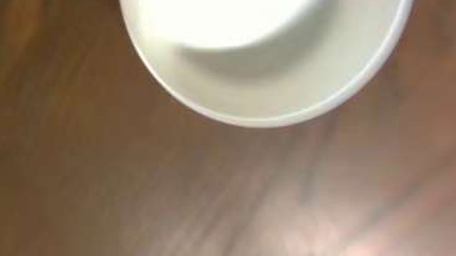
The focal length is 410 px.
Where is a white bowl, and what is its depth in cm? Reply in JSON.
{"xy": [266, 76], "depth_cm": 21.2}
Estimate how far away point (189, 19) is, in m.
0.211
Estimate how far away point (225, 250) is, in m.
0.247
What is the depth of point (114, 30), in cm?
21.4
